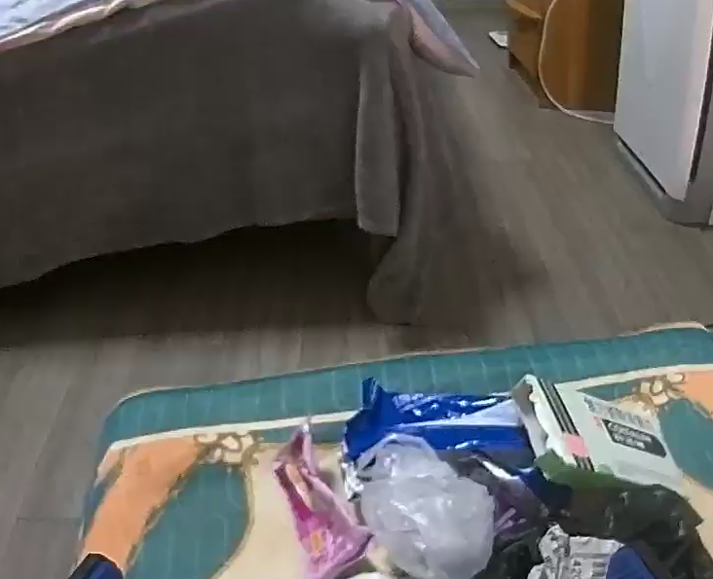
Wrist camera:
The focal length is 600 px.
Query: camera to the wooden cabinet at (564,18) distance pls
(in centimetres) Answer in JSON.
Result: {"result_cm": 146}
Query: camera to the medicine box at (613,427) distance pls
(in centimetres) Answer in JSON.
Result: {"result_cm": 34}
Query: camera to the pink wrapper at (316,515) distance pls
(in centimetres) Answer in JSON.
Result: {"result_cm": 35}
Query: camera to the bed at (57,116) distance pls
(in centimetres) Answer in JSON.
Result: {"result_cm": 78}
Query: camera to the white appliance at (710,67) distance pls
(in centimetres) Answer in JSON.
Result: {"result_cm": 90}
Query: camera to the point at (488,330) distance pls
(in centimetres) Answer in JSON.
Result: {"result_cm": 86}
